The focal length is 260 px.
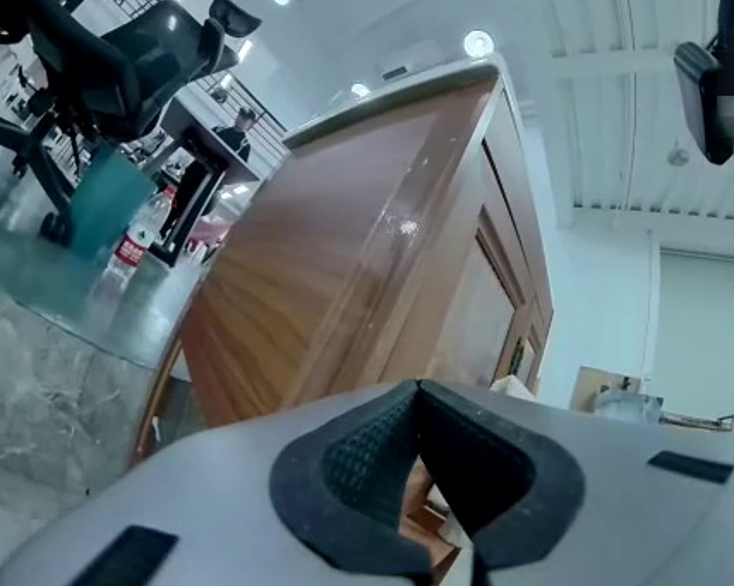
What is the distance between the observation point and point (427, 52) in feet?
13.056

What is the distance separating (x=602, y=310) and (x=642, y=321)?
0.482 metres

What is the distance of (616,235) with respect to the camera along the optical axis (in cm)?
238.0

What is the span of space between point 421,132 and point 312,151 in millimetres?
223

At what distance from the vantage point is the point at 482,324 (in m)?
0.241

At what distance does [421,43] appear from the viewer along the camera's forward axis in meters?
3.842

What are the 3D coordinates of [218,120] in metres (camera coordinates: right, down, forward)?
(-3.642, -3.829, 4.993)

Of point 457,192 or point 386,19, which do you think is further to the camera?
point 386,19

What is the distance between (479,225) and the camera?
18.8cm

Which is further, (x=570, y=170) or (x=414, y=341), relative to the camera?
(x=570, y=170)

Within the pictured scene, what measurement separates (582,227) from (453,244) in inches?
155.19

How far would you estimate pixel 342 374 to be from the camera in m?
0.139

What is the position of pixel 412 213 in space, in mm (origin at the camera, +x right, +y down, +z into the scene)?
(28, -51, 158)

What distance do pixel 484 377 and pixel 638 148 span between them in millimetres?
3335

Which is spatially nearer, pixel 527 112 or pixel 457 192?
pixel 457 192

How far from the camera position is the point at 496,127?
0.173 m

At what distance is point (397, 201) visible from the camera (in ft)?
0.572

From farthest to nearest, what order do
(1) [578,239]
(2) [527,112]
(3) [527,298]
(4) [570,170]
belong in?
(2) [527,112] > (1) [578,239] > (4) [570,170] > (3) [527,298]

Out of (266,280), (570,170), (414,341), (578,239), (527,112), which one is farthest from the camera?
(527,112)

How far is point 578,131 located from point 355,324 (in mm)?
3243

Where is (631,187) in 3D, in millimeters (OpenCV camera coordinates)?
(3181, -1190, 1972)

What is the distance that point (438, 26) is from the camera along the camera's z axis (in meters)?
3.549

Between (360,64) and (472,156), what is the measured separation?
772.2 centimetres
